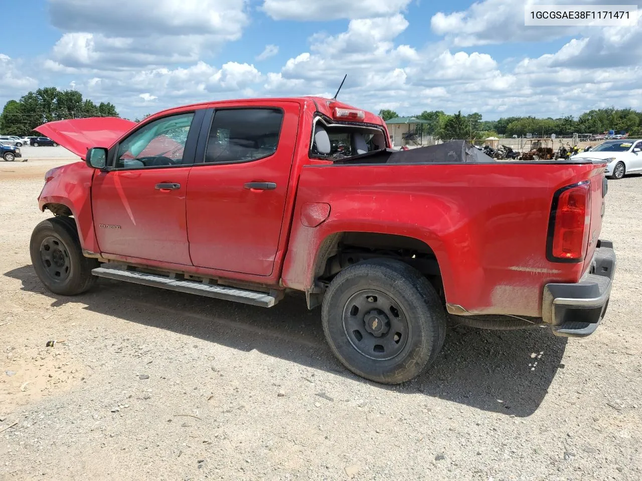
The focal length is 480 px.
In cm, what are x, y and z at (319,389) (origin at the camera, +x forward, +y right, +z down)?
(330, -1, 103)

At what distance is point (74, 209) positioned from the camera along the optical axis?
4805 millimetres

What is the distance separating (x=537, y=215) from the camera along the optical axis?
2.67 m

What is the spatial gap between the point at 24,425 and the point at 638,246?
25.6ft

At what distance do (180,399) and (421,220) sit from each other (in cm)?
197

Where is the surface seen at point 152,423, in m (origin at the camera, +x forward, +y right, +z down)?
(2.92, -1.03, 1.12)

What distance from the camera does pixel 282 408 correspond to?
121 inches

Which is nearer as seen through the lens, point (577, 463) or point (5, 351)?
point (577, 463)

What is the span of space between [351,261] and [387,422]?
4.34 ft

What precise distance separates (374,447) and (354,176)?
1.70m

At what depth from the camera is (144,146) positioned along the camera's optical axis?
178 inches

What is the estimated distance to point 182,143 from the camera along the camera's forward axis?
4.23 metres

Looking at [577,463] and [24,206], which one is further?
[24,206]

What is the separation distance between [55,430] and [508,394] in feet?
9.48

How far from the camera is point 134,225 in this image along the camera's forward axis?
14.4 feet

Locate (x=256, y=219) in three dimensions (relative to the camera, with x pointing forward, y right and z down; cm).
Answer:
(366, -50, -16)

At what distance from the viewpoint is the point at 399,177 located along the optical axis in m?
3.08

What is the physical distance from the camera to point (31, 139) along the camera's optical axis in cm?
6712

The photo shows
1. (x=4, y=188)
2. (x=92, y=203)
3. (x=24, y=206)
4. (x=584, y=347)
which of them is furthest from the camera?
(x=4, y=188)

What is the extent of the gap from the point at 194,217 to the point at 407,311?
76.6 inches

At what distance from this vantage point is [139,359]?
3762 mm

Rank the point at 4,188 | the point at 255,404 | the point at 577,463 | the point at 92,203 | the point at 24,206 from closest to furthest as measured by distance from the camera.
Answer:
1. the point at 577,463
2. the point at 255,404
3. the point at 92,203
4. the point at 24,206
5. the point at 4,188
